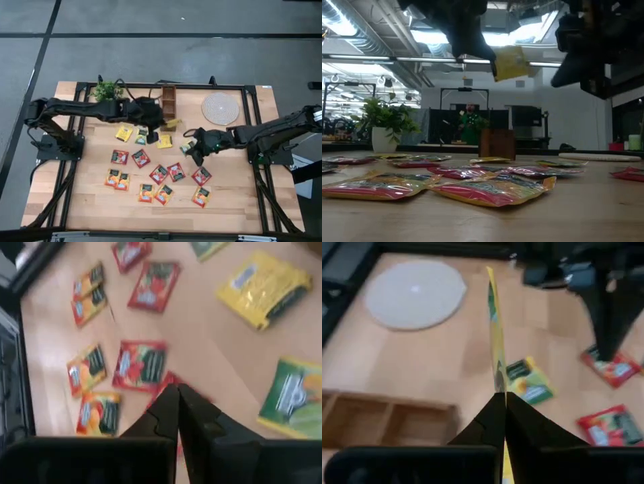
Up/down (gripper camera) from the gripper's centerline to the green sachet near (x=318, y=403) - Down
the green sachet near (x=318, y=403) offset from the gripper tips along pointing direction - 5.4 centimeters
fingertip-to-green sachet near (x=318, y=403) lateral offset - 11.9 centimeters right
